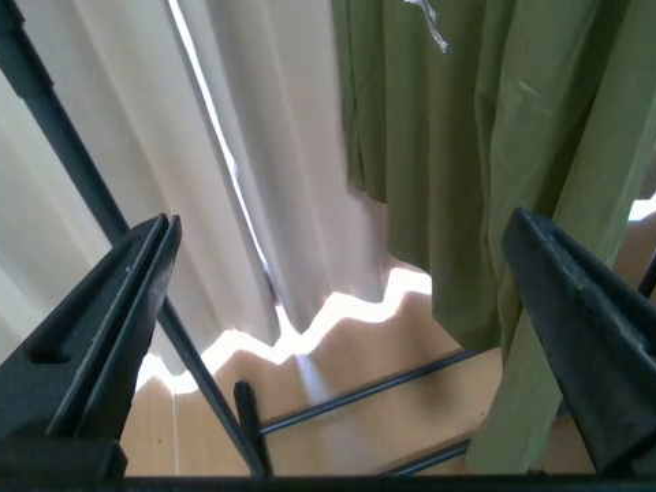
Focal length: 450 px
Q: distance between the spot at (155, 67) and the spot at (364, 332) in meters? Round it.
Somewhere around 0.65 meters.
Give me the range from the camera to the spot at (58, 217). I need it in meters. Round it.
About 0.61 meters.
Check whether the distance from the camera to the spot at (276, 295) exceeds 1 meter. True or false?
false
